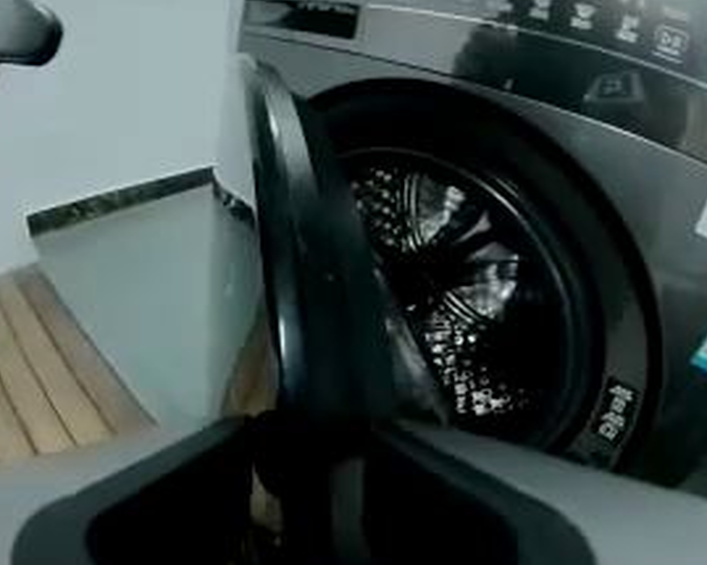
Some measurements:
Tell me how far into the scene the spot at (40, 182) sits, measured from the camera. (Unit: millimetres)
1042 millimetres
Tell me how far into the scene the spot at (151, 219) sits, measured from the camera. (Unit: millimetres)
1412 millimetres
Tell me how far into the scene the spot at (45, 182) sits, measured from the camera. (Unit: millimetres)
1057 millimetres
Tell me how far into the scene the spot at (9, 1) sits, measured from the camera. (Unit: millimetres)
84 millimetres
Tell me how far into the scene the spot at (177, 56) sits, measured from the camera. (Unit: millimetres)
1223 millimetres
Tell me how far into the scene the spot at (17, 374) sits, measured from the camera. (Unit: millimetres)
801 millimetres
